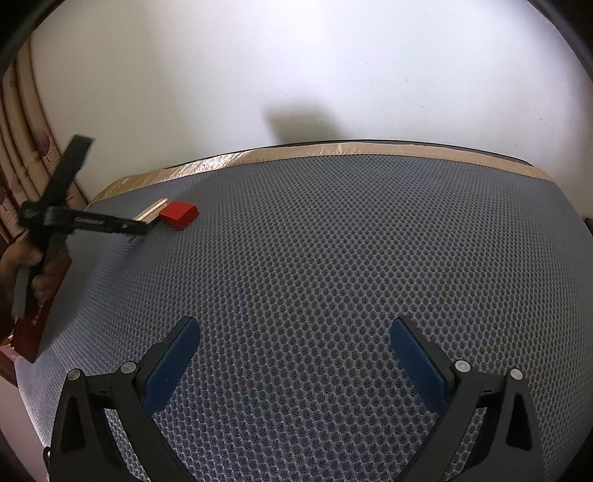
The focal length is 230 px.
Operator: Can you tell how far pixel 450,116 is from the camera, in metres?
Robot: 0.273 m, roughly.
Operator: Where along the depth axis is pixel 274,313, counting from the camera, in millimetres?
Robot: Looks like 163 mm.
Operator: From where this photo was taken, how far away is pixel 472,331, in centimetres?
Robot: I'd estimate 11.9 cm.
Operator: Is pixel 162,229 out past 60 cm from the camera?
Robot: No
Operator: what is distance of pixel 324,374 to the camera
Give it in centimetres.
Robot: It's roughly 12.7 cm from the lens.
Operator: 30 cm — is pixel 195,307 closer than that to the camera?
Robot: Yes
